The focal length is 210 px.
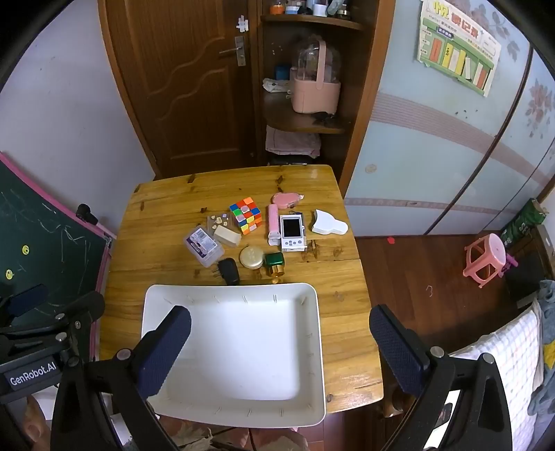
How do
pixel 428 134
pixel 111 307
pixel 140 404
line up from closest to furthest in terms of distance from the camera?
pixel 140 404, pixel 111 307, pixel 428 134

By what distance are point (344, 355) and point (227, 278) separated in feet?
0.938

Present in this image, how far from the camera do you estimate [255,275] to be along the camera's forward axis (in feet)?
1.500

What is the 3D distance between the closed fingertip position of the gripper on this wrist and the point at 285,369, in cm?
30.6

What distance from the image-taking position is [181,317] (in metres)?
0.094

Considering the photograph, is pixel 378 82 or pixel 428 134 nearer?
pixel 378 82

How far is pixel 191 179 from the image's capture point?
0.606 m

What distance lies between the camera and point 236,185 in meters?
0.586

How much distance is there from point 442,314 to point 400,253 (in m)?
0.508

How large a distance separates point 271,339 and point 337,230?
0.288m

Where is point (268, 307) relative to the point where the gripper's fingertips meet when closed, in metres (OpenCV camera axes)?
(-0.026, 0.089, 0.292)

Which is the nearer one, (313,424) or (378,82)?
(313,424)

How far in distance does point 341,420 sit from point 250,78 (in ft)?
6.200

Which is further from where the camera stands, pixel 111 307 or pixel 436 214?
pixel 436 214

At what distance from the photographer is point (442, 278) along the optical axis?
1.142 m

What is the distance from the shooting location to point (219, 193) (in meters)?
0.573

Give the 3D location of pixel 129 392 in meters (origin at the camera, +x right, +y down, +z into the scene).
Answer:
(-0.050, 0.048, 0.044)

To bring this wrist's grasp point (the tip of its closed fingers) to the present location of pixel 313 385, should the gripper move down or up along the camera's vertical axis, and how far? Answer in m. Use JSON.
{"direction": "down", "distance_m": 0.215}

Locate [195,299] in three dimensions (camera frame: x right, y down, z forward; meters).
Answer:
(-0.179, 0.114, 0.418)

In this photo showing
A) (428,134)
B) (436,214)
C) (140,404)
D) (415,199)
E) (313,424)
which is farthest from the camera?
(436,214)

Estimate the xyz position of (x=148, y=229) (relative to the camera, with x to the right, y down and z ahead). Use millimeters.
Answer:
(-369, -46, 515)

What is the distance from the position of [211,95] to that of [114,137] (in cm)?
64.5

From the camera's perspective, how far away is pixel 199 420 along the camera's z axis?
0.245m

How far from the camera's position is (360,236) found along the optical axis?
127.9cm

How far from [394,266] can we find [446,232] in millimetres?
609

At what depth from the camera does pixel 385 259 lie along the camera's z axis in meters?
1.217

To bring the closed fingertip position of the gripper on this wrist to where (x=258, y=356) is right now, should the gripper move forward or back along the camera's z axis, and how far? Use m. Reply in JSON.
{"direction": "forward", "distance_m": 0.244}
